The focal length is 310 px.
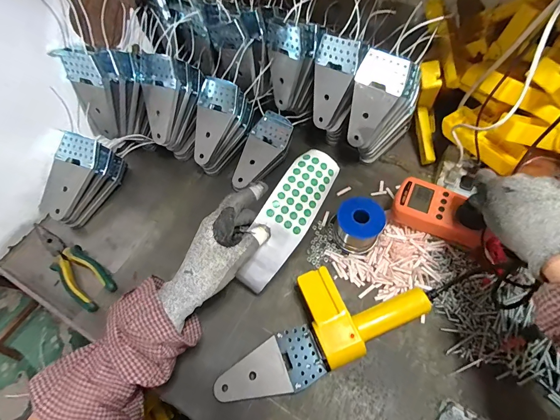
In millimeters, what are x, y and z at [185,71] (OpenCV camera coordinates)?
(-149, -220, 496)

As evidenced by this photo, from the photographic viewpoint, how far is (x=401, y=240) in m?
0.462

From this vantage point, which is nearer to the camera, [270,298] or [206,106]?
[270,298]

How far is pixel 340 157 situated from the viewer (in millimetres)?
571

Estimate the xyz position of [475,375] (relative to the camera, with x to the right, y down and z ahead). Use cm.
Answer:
(24.2, 20.6, 38.9)

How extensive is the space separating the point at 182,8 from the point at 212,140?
0.681ft

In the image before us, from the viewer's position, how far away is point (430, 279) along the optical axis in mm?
442

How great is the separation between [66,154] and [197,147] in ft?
0.661

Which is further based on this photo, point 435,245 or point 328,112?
point 328,112

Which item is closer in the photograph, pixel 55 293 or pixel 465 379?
pixel 465 379

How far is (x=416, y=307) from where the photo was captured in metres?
0.386

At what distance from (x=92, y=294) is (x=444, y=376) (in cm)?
49.2

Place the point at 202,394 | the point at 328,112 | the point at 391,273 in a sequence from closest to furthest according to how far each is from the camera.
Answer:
1. the point at 202,394
2. the point at 391,273
3. the point at 328,112

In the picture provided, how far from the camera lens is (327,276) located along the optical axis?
40.8 cm

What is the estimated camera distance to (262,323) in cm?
43.2

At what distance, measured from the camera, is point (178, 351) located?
353 mm

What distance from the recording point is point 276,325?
0.430 meters

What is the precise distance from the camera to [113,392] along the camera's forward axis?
321mm

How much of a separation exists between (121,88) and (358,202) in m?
0.396

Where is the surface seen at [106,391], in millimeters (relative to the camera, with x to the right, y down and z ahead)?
(-175, 183, 317)

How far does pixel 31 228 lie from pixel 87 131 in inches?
7.31

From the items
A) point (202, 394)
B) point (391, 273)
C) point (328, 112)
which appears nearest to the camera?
point (202, 394)

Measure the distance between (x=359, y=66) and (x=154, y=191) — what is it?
387 millimetres
